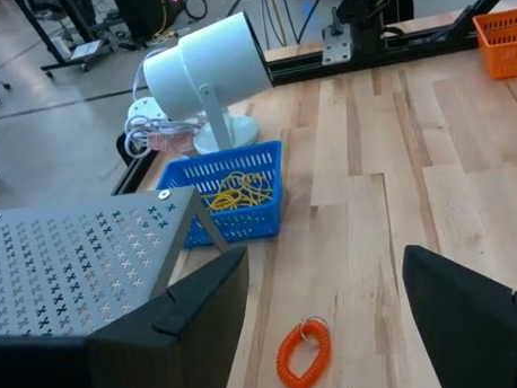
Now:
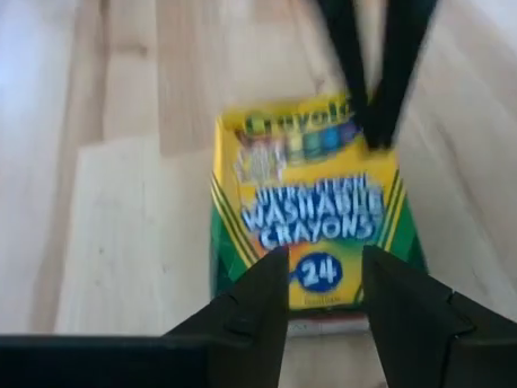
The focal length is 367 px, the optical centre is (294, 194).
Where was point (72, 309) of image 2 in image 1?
[441, 223]
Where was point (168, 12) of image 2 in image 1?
[448, 110]
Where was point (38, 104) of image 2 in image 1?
[393, 148]
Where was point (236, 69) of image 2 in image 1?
[495, 138]
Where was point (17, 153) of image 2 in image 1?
[391, 168]
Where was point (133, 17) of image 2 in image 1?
[428, 111]
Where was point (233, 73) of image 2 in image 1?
[493, 140]
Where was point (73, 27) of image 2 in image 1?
[397, 115]
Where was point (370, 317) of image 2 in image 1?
on the gripper
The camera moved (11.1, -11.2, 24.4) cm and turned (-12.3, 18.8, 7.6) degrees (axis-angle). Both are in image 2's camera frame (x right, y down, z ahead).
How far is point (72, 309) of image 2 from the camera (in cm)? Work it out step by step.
Match in image 1: (441, 223)
Lens distortion: small
Corrected for the turn = (441, 223) rotated by (12.3, -18.8, -7.6) degrees = (311, 133)
Shift in x = 311 - 72 = 239 px
Pixels from centre = 311 - 294 = 17 px
Depth = (focal length · move right - pixels from centre · move ahead) / shift = (367 · 11.1 - 17 · 24.4) / 239 = (4073.7 - 414.8) / 239 = 3658.9 / 239 = 15.3 cm
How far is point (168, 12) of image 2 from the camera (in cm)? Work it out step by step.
Match in image 1: (448, 110)
Lens distortion: small
Corrected for the turn = (448, 110) rotated by (12.3, -18.8, -7.6) degrees = (308, 19)
Shift in x = 308 - 168 = 140 px
Pixels from centre = 308 - 294 = 14 px
Depth = (focal length · move right - pixels from centre · move ahead) / shift = (367 · 11.1 - 14 · 24.4) / 140 = (4073.7 - 341.6) / 140 = 3732.1 / 140 = 26.7 cm
